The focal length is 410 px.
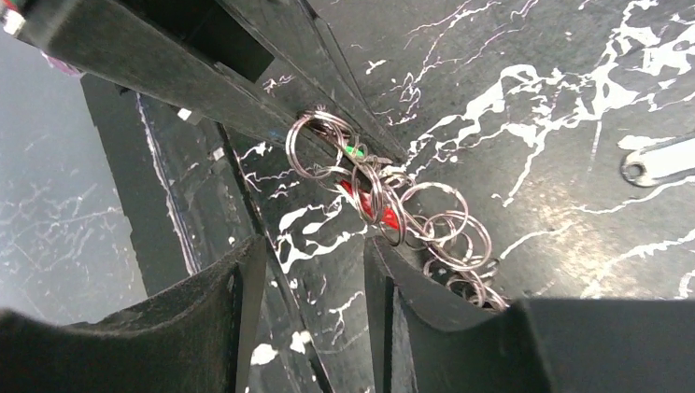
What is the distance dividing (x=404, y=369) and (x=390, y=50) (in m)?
0.26

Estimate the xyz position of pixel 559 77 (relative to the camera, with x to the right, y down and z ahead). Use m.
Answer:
(0.130, -0.073, 0.251)

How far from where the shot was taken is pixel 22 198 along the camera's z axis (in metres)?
0.42

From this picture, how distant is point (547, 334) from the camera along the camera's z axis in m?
0.03

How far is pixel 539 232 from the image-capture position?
24.3 centimetres

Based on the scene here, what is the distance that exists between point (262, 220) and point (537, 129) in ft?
0.66

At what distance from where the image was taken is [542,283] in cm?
23.9

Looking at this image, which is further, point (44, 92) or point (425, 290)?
point (44, 92)

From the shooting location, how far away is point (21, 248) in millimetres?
413

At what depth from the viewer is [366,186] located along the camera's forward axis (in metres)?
0.16

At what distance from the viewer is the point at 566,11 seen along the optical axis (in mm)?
255

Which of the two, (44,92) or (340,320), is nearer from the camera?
(340,320)

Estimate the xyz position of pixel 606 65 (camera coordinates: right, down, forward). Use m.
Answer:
(0.154, -0.078, 0.243)

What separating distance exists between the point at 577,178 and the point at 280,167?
0.20 metres

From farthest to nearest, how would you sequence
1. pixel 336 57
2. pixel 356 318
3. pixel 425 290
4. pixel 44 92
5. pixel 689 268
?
1. pixel 44 92
2. pixel 356 318
3. pixel 689 268
4. pixel 336 57
5. pixel 425 290

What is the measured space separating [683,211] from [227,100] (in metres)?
0.24

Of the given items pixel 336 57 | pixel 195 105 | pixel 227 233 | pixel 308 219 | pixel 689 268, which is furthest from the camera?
pixel 227 233

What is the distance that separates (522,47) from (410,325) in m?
0.25

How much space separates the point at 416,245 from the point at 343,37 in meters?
0.17

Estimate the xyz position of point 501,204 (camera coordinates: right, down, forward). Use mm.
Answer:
(95, 5, 253)

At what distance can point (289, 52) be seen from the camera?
0.13 metres

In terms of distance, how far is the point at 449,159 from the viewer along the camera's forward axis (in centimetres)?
26.8
